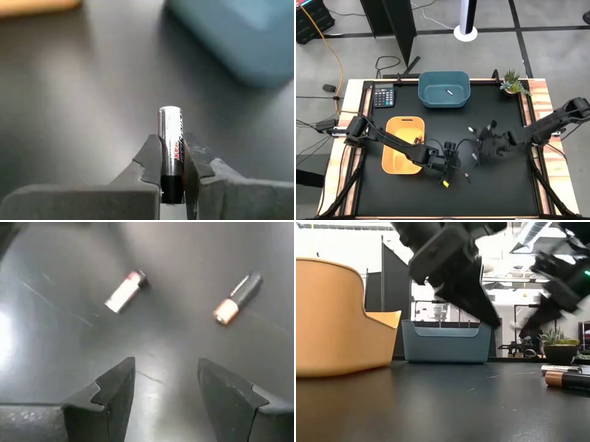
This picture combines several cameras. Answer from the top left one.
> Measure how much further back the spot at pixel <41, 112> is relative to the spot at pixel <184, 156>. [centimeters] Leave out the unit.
11.3
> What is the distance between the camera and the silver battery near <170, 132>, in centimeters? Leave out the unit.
9.9
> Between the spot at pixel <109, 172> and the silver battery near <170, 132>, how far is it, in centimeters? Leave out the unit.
9.4
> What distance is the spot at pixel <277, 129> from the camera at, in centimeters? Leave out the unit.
23.1
